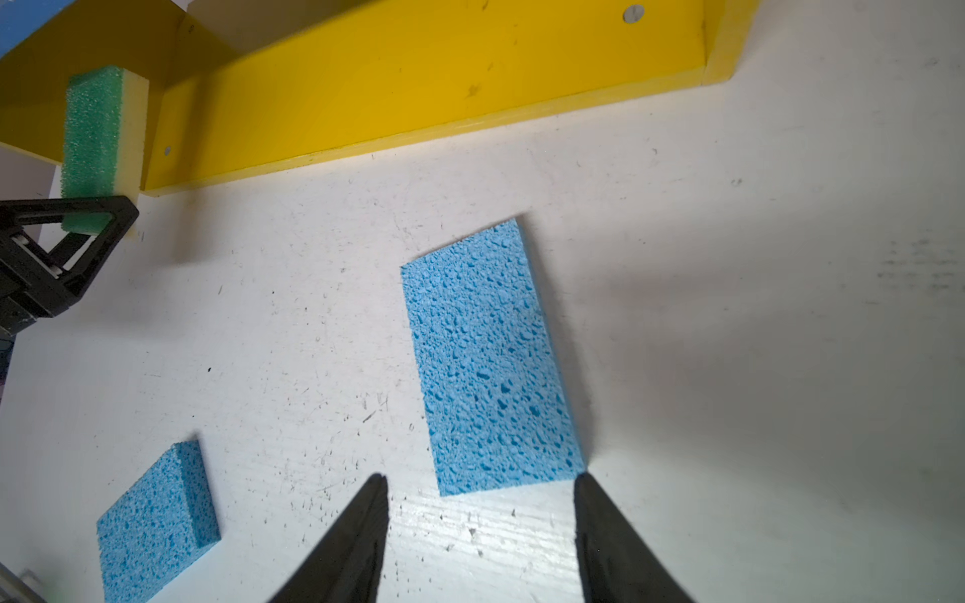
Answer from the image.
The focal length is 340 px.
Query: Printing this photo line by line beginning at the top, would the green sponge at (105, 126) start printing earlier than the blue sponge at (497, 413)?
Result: yes
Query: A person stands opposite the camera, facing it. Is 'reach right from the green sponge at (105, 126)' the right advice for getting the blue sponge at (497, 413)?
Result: no
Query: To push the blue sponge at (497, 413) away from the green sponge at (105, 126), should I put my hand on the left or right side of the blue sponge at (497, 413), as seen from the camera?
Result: left
